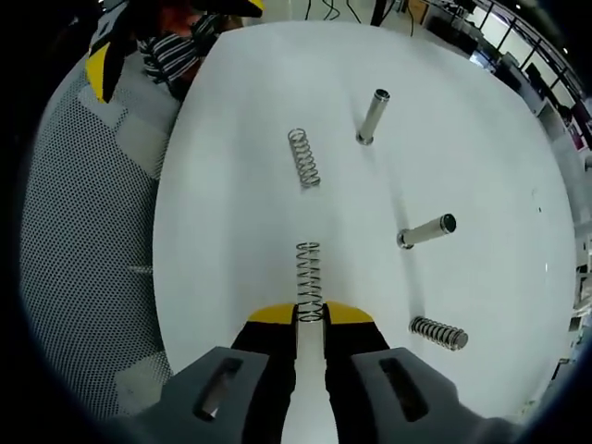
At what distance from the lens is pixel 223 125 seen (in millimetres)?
178

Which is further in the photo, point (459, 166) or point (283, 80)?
point (283, 80)

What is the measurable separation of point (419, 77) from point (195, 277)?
1.317 ft

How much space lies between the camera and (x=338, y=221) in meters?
0.149

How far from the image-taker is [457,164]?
16.7 centimetres

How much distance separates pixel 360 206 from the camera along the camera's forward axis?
152 millimetres

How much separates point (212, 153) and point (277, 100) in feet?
0.298

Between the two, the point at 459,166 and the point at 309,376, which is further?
the point at 459,166

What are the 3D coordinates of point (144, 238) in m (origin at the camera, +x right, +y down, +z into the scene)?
(-0.191, 0.023, 0.178)

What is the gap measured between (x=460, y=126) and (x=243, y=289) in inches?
12.91

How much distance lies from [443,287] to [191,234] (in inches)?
8.80

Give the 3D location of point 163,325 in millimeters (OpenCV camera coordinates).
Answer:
(-128, 97, 125)

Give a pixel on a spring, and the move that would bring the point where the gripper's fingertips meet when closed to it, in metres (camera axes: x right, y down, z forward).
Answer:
(307,268), offset (-0.001, -0.026, 0.014)

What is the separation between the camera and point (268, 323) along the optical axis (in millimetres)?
85

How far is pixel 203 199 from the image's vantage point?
155 millimetres

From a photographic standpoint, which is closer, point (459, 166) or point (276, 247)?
point (276, 247)

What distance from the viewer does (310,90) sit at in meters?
0.191

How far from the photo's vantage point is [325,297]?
0.439 feet
